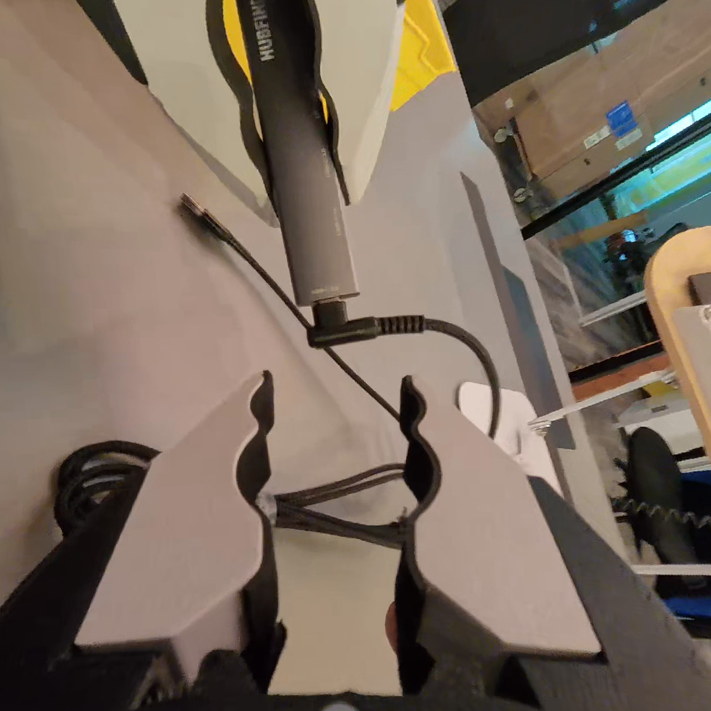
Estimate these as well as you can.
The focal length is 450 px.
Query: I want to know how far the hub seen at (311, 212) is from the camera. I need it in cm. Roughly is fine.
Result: Looking through the camera, the hub seen at (311, 212) is about 15 centimetres away.
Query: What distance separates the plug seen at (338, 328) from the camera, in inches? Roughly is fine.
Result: From the viewpoint of this photo, the plug seen at (338, 328) is 6 inches away.
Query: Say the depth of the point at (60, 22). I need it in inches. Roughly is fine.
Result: The point at (60, 22) is at a depth of 10 inches.
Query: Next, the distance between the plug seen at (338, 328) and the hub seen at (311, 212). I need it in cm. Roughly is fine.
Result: Taking depth into account, the plug seen at (338, 328) and the hub seen at (311, 212) are 4 centimetres apart.
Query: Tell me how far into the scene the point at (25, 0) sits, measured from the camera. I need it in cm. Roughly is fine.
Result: From the viewpoint of this photo, the point at (25, 0) is 24 centimetres away.
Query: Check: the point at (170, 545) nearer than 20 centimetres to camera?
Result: yep
